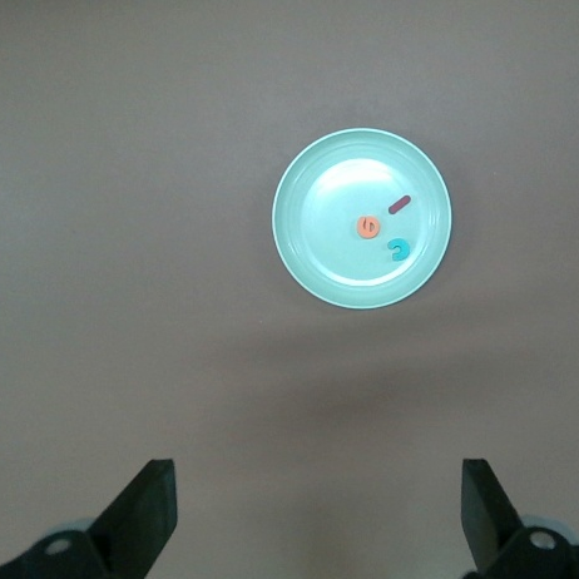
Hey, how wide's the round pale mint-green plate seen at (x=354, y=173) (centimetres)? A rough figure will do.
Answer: 20 cm
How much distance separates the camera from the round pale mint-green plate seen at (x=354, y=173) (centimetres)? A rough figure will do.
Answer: 54 cm
